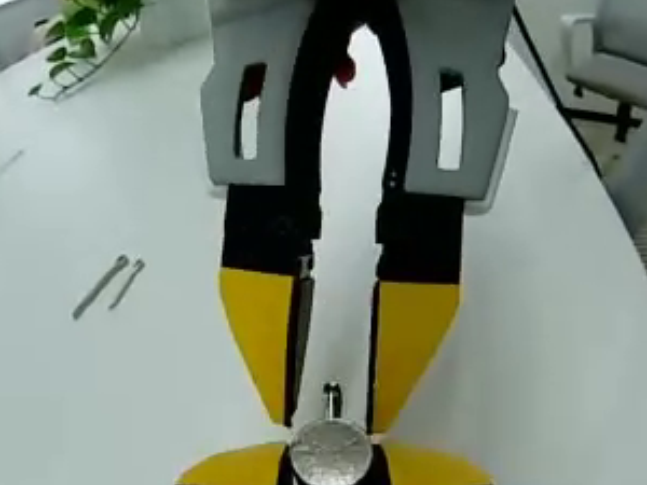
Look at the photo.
<question>Is point 566,244 farther from the camera than point 139,35, or is it the other way around?</question>
<answer>point 139,35</answer>
<question>As seen in the photo, which lies farther from the camera: point 581,402 or point 484,283?</question>
<answer>point 484,283</answer>
<question>Tell me: point 589,106 or point 3,300, which is nearer the camera?</question>
<answer>point 3,300</answer>
<question>From point 566,244, how far is point 484,283? I need it in centimetres. A rough figure will do. Don't use digits.</question>
<answer>seven centimetres</answer>
<question>I want to know how far point 223,63 is from the camera. I need it in centimetres. A rough figure will do. Don't use digits.</question>
<answer>twelve centimetres</answer>
<question>how far apart point 139,35 and point 589,106
I need it in centimetres. A rough figure will do. Don't use digits.</question>
<answer>two hundred seventeen centimetres</answer>
